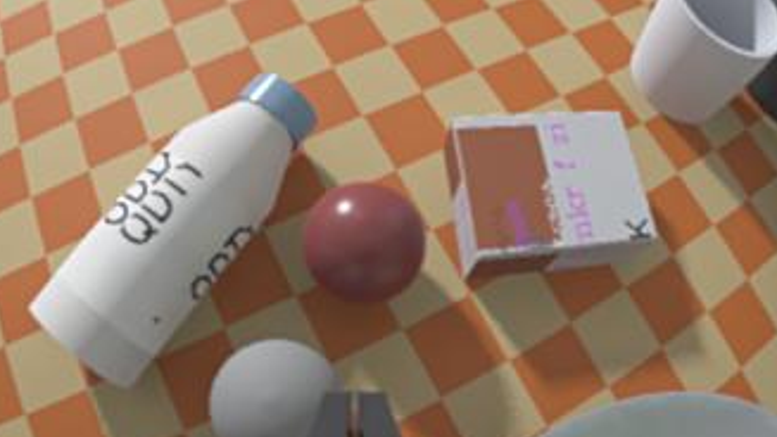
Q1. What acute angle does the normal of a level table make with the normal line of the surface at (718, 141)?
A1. 0°.

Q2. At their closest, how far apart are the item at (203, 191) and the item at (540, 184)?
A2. 5.1 cm.

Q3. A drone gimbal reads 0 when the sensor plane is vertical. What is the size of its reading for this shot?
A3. 67°.

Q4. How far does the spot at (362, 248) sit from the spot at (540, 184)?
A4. 7.3 cm.

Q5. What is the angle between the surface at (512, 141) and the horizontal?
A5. 0°.

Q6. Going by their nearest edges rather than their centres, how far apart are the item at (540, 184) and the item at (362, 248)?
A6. 1.6 cm.

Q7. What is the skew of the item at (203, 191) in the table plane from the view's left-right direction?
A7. 57°.

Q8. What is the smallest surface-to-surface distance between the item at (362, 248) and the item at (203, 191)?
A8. 1.4 cm.

